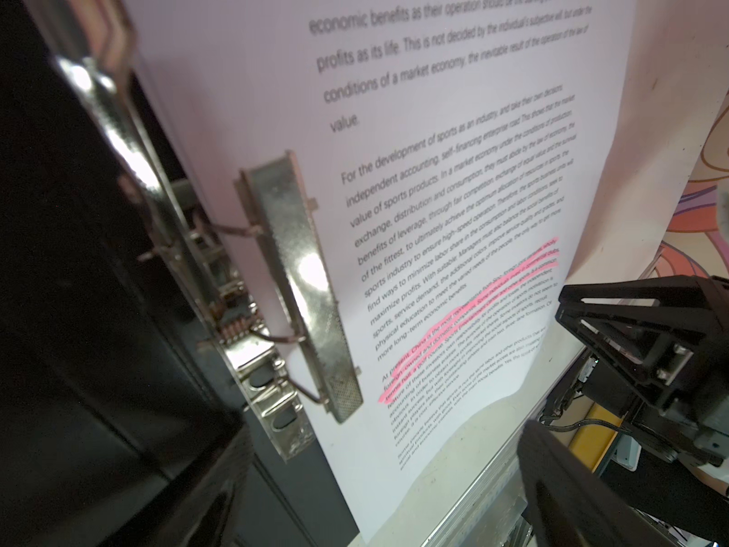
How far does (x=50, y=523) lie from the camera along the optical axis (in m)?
0.080

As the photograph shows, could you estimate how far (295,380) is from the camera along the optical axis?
0.351 ft

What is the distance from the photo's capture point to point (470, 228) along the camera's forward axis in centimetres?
13.9

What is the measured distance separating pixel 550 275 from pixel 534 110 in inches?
5.11

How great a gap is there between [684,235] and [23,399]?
0.798 meters

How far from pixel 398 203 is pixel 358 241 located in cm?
1.9

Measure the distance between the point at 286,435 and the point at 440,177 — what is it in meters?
0.108

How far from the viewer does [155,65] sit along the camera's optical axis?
0.059m

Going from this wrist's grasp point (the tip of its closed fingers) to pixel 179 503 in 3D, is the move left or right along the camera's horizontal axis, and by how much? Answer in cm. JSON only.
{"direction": "left", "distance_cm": 4.2}

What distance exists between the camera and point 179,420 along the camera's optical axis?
90 millimetres

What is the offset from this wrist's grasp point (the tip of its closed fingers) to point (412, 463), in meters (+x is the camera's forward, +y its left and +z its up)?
(0.103, -0.027, -0.065)

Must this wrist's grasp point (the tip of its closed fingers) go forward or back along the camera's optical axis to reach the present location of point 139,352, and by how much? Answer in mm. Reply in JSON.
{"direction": "back", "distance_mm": 18}

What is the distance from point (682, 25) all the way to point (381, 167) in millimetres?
277

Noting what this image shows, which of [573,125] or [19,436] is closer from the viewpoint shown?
[19,436]

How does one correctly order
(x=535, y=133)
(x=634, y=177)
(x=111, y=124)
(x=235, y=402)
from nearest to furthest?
(x=111, y=124), (x=235, y=402), (x=535, y=133), (x=634, y=177)

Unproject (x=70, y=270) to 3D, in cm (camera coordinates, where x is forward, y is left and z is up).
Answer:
(6.3, 5.8, 0.1)

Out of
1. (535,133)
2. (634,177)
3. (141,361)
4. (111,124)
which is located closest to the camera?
(111,124)

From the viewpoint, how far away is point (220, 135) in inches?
2.70

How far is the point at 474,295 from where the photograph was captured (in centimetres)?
16.4

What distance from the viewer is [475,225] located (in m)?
0.140

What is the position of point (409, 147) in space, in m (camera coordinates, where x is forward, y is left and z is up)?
(0.100, -0.015, 0.039)

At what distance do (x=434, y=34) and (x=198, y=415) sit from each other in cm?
12.7

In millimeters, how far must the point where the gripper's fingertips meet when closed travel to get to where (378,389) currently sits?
49

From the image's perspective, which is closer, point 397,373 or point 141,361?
point 141,361

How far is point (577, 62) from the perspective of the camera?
0.140 metres

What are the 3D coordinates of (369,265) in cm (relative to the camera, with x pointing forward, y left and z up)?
(11.0, -0.2, 0.3)

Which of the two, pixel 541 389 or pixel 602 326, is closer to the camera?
pixel 602 326
